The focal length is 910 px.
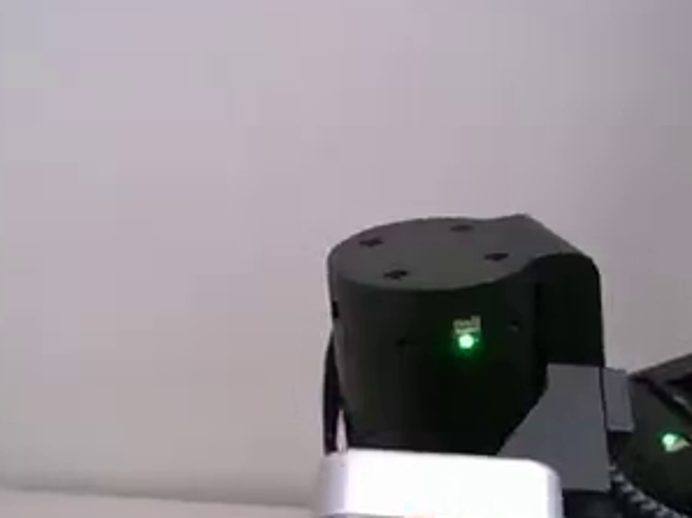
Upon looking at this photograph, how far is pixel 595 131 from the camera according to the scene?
87.4 cm

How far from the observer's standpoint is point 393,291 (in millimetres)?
228

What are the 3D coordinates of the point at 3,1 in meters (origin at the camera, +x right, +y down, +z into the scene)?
(-0.303, -0.226, 0.832)

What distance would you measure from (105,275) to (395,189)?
0.987 ft

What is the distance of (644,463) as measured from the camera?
0.27 metres

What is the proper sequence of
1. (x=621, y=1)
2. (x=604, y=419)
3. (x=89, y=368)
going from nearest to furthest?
(x=604, y=419)
(x=621, y=1)
(x=89, y=368)

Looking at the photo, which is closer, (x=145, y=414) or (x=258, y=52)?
(x=258, y=52)

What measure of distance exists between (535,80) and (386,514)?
29.75 inches

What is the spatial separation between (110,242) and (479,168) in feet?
1.20

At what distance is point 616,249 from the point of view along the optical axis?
0.91m

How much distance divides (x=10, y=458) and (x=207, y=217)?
35.7cm

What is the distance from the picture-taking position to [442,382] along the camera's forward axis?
233 millimetres

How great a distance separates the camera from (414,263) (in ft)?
0.80

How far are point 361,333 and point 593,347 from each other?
0.218 ft

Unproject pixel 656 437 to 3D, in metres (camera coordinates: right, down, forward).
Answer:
(0.097, 0.056, 0.278)

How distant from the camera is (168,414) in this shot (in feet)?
3.16

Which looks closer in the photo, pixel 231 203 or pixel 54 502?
pixel 231 203

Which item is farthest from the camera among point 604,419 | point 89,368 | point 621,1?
point 89,368

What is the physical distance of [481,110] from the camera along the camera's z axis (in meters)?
0.87

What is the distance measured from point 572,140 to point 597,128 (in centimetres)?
2.6

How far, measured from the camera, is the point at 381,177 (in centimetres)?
88.4

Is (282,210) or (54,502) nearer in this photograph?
(282,210)

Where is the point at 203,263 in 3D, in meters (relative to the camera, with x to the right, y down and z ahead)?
(-0.142, 0.006, 0.910)
